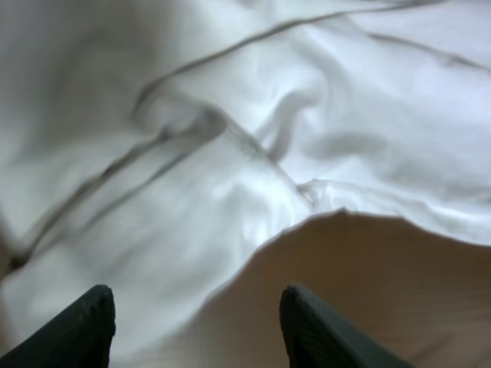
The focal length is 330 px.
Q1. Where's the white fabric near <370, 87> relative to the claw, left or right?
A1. It's right for the white fabric near <370, 87>.

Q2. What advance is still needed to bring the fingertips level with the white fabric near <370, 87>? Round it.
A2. Approximately 19 cm.

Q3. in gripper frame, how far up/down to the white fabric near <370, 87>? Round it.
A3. The gripper should go 3 cm up.

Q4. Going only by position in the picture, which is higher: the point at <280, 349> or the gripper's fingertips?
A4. The gripper's fingertips are higher in the picture.

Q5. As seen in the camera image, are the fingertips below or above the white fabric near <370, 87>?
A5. In the camera image, the fingertips are below the white fabric near <370, 87>.

